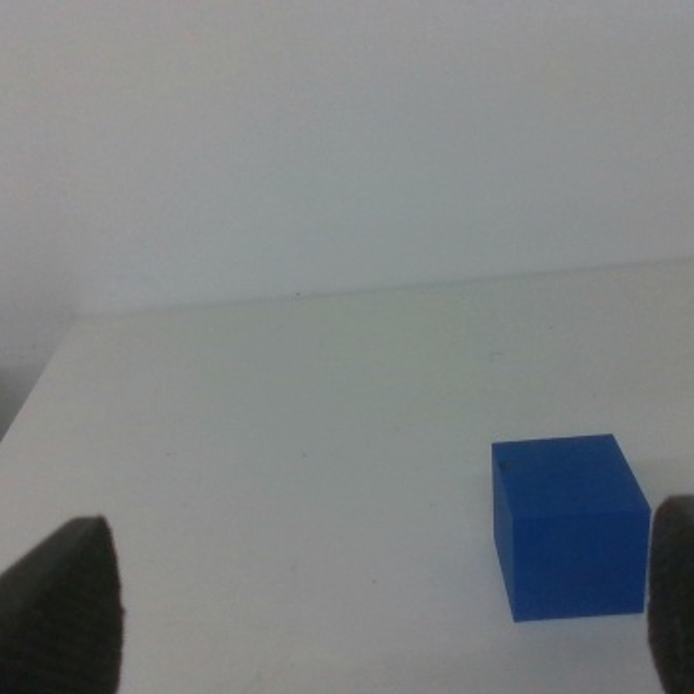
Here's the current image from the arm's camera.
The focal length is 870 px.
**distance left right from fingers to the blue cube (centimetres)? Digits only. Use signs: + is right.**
7.3

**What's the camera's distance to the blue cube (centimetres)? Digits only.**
32.6

